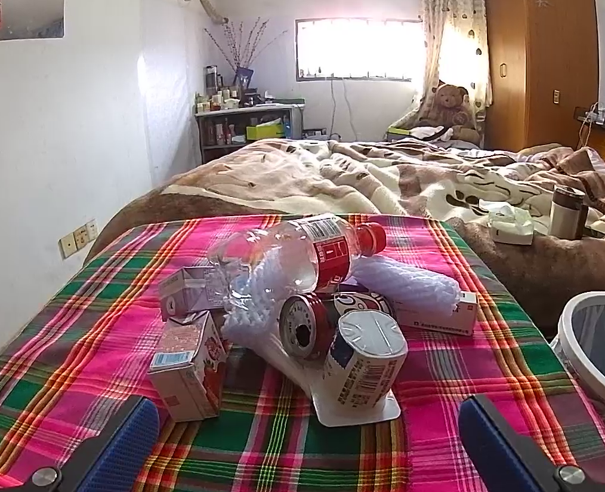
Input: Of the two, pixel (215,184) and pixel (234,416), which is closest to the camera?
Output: pixel (234,416)
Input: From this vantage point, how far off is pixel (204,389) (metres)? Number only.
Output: 0.23
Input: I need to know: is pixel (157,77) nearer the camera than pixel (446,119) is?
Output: yes
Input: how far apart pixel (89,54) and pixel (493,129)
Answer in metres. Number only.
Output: 2.59
